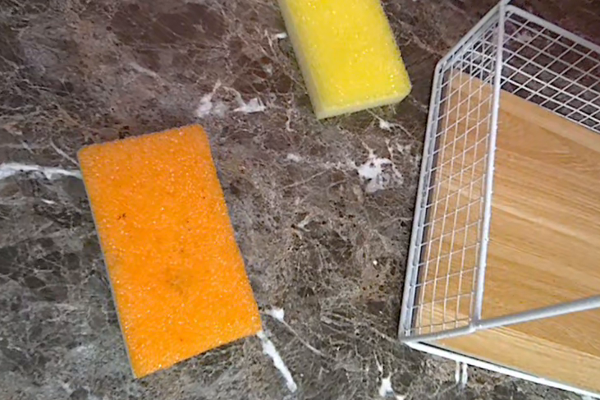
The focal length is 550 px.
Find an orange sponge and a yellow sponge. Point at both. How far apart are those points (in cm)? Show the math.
Orange sponge: at (157, 198), depth ≈ 30.0 cm
Yellow sponge: at (348, 54), depth ≈ 37.5 cm
Offset across the image ≈ 13.7 cm
Depth offset = 37.5 − 30.0 = 7.5 cm
Distance = √(offset across the image² + depth offset²) = √(13.7² + 7.5²) = 15.6 cm
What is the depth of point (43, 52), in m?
0.321
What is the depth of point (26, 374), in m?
0.273
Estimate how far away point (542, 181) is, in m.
0.418
